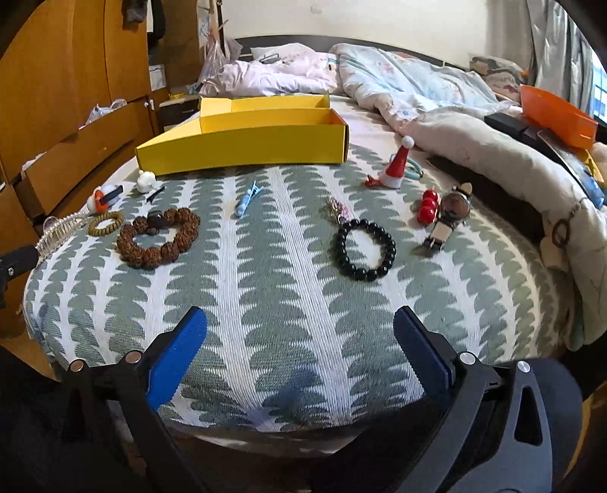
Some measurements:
Work out how far the surface at (456, 281) is from the surface at (387, 243). Report lengths in meters. Round it.
Answer:
0.08 metres
The surface at (340, 284) — depth, in meters? Round it.
Answer:
0.18 metres
Which is the closer of the two, the surface at (249, 410) or the surface at (259, 271)?
Answer:
the surface at (249, 410)
